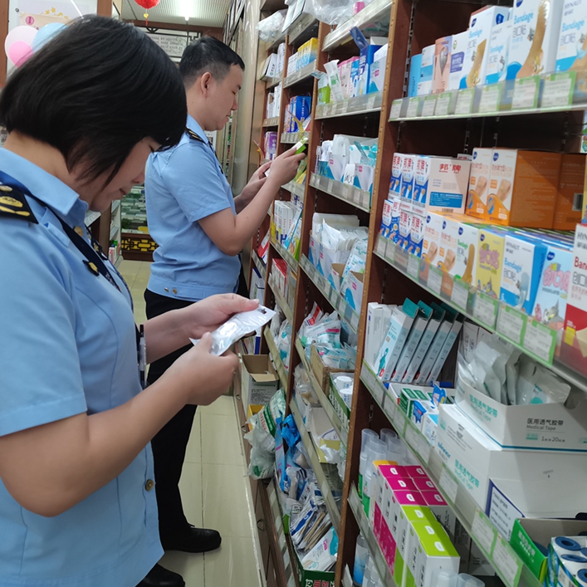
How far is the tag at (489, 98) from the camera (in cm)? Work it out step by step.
Edge pixels: (492, 84), (487, 112)
Physical size ≈ 4.1 cm
Size in the image = sqrt((492 - 487)^2 + (112 - 84)^2) = 28 px
Focal length ≈ 750 px
Distance = focal length * physical size / size in the image = 750 * 4.1 / 28 = 109.8 cm
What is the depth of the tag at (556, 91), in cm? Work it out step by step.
Edge pixels: (558, 72), (558, 107)
Physical size ≈ 4.0 cm
Size in the image = 107 - 72 = 35 px
Distance = focal length * physical size / size in the image = 750 * 4.0 / 35 = 85.7 cm
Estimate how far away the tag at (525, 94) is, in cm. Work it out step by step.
Edge pixels: (525, 77), (525, 109)
Physical size ≈ 4.0 cm
Size in the image = 109 - 77 = 32 px
Distance = focal length * physical size / size in the image = 750 * 4.0 / 32 = 93.8 cm
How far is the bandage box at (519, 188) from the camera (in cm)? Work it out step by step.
Edge pixels: (524, 150), (524, 227)
Physical size ≈ 11.9 cm
Size in the image = 227 - 150 = 77 px
Distance = focal length * physical size / size in the image = 750 * 11.9 / 77 = 115.9 cm
